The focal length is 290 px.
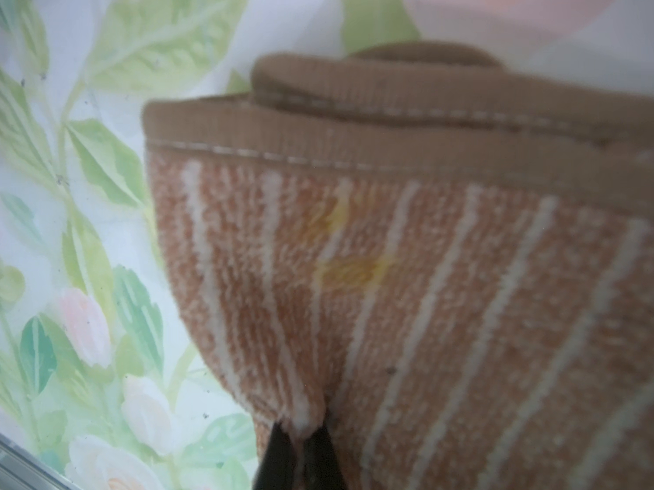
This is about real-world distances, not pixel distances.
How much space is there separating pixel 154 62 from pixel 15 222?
104 mm

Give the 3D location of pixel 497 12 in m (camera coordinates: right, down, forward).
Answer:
(0.037, -0.047, 0.068)

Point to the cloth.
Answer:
(454, 295)

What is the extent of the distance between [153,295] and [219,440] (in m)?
0.072

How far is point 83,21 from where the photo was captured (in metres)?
0.087

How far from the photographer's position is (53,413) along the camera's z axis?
0.160 m

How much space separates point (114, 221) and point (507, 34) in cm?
13.3

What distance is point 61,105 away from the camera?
0.319ft

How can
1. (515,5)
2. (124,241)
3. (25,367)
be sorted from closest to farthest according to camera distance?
1. (515,5)
2. (124,241)
3. (25,367)

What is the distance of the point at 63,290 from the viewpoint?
12.6 centimetres

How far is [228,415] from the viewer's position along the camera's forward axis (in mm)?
127

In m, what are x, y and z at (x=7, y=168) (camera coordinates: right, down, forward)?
(-0.135, -0.031, 0.112)

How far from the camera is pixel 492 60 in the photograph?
70 mm

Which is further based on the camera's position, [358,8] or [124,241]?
[124,241]

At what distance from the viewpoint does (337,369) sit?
83mm

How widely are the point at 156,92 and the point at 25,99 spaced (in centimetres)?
6.0

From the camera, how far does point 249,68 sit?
0.268 feet

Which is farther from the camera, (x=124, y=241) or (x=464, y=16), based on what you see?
(x=124, y=241)
